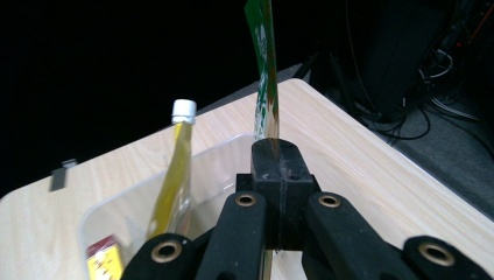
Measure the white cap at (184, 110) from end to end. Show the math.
True size ~ 2.2 cm
Edge pixels: (184, 99), (184, 123)
Size in the image = 123 - 99 = 24 px
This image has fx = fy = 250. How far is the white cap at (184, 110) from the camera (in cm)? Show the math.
Distance from the camera = focal length * true size / size in the image = 250 * 2.2 / 24 = 22.9 cm
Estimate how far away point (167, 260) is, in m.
0.054
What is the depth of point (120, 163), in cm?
43.8
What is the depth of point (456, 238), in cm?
33.3
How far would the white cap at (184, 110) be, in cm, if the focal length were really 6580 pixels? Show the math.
Distance from the camera = focal length * true size / size in the image = 6580 * 2.2 / 24 = 603.2 cm
